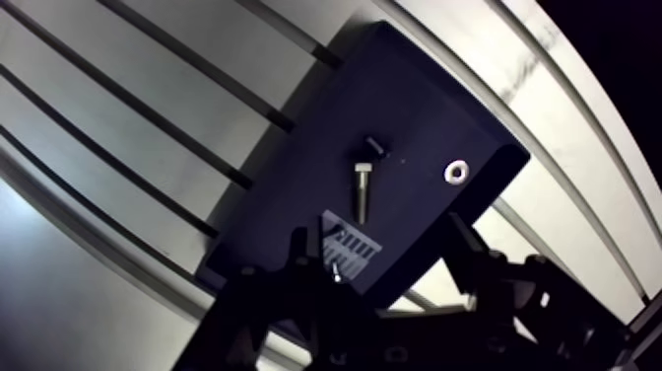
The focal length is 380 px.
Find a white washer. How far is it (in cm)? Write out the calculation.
Position in the image: (454, 171)
Endpoints: (448, 182), (466, 163)
Span in pixels = sqrt((466 - 448)**2 + (182 - 163)**2) = 26 px
Real span ~ 1.8 cm
Depth = focal length * real span / span in pixels = 380 * 1.8 / 26 = 26.3 cm
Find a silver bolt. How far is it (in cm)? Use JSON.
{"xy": [363, 192], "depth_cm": 23.7}
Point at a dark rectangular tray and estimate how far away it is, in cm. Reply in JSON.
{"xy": [295, 178], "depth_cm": 24.6}
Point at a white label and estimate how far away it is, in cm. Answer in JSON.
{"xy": [350, 247], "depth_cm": 26.5}
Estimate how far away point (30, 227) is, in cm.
26.7
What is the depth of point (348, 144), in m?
0.236
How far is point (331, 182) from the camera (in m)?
0.247
